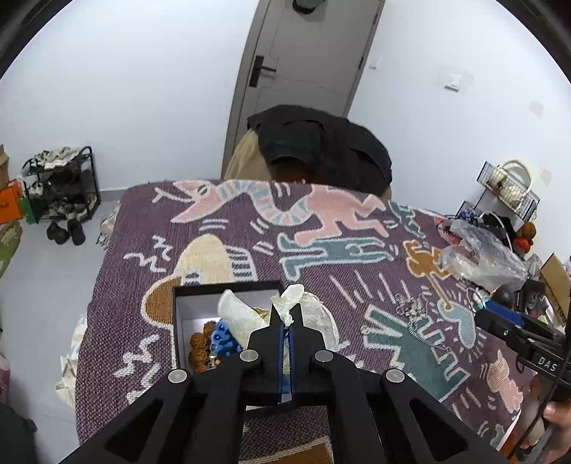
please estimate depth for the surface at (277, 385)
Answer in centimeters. 6.2 cm
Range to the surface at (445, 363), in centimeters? 23.1 cm
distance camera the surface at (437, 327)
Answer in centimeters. 28.4 cm
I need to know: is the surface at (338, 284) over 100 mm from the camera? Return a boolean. true
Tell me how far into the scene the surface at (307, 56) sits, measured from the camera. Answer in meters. 1.241 m
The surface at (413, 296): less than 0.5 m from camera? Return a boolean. true
